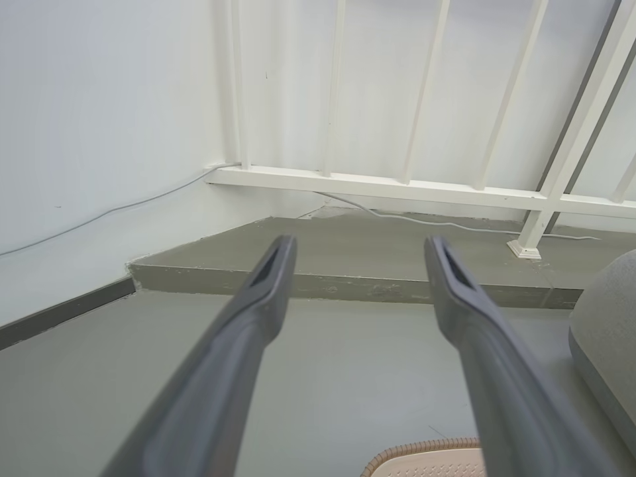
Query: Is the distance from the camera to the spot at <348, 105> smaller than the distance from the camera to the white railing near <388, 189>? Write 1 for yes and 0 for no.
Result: 0
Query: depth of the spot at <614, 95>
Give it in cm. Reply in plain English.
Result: In this image, the depth of the spot at <614, 95> is roughly 78.8 centimetres.
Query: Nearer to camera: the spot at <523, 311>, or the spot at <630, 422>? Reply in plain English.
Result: Looking at the spot at <523, 311> and the spot at <630, 422>, what sits nearer the lens is the spot at <630, 422>.
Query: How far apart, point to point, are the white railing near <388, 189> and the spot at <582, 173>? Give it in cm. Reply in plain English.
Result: The segment joining the white railing near <388, 189> and the spot at <582, 173> has a length of 67.9 centimetres.
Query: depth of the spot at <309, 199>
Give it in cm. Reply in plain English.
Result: The spot at <309, 199> lies at roughly 98.9 centimetres from the camera.
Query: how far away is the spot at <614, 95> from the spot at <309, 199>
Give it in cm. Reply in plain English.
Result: The distance separating the spot at <309, 199> and the spot at <614, 95> is roughly 91.4 centimetres.
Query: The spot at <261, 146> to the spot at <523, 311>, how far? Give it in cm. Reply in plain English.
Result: The real-world distance between the spot at <261, 146> and the spot at <523, 311> is approximately 78.6 centimetres.
